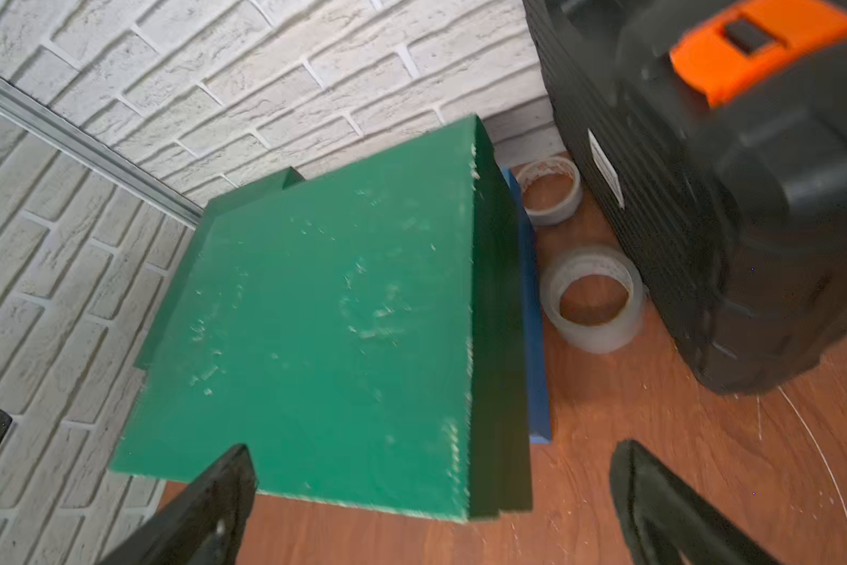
claw alignment to the black hard case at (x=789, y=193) ... 11.6 cm right, then 5.2 cm up
the black hard case distance along gripper axis ... 5.5 cm
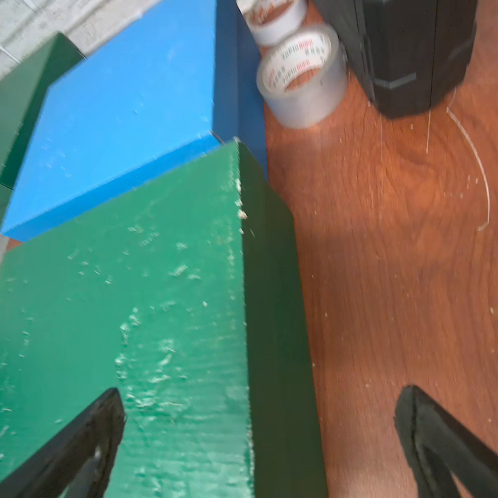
claw alignment to the blue box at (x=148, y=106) ... 11.8 cm left, then 8.0 cm up
the blue box distance along gripper axis ... 23.9 cm
